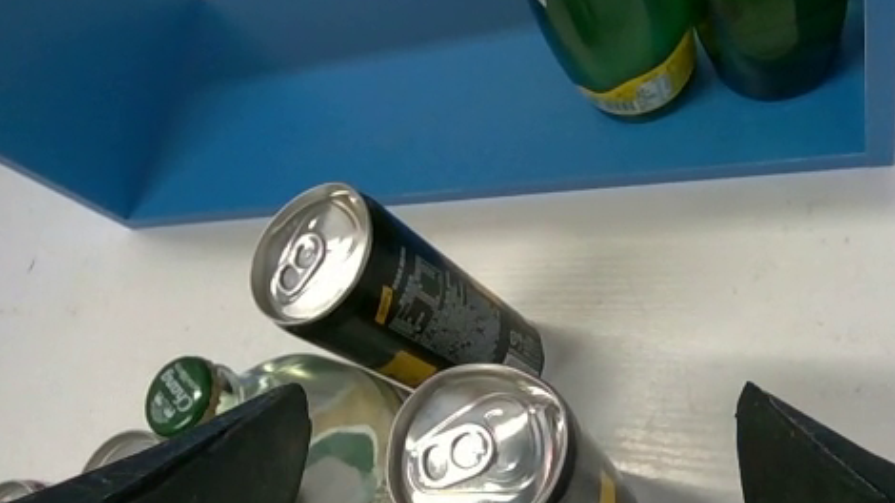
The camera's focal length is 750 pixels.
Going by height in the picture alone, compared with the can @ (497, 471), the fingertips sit higher.
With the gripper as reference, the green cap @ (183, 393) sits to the left.
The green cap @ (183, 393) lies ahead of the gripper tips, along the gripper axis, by 5 centimetres.
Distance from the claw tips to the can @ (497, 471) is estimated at 7 centimetres.
